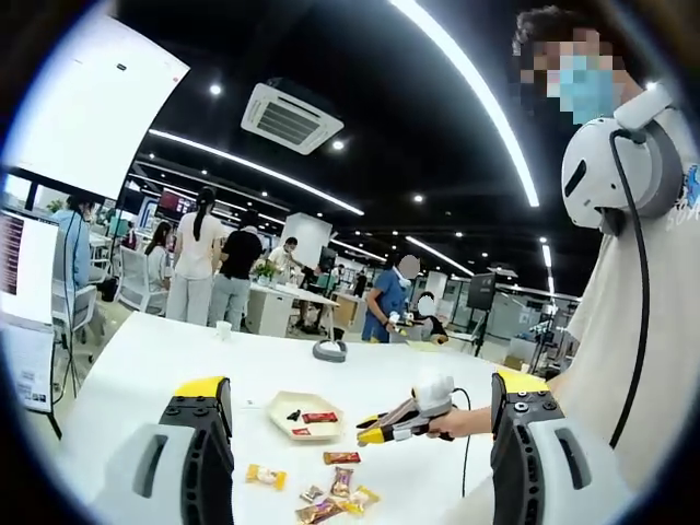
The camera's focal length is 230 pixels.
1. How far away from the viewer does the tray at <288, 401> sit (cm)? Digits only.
57.0
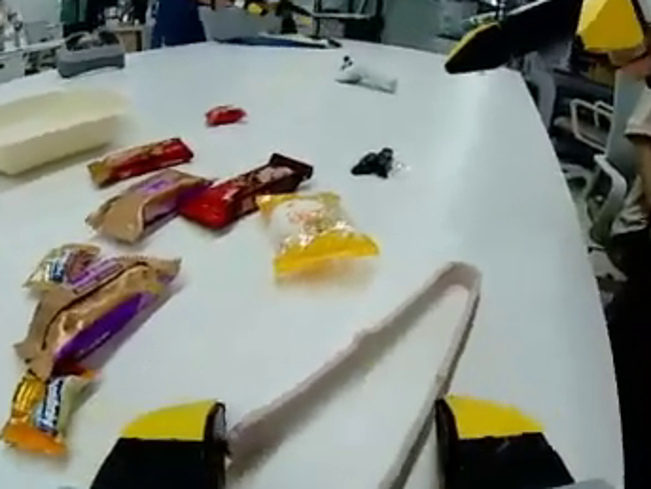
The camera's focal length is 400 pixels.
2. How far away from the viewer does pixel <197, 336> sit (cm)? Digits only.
15.4
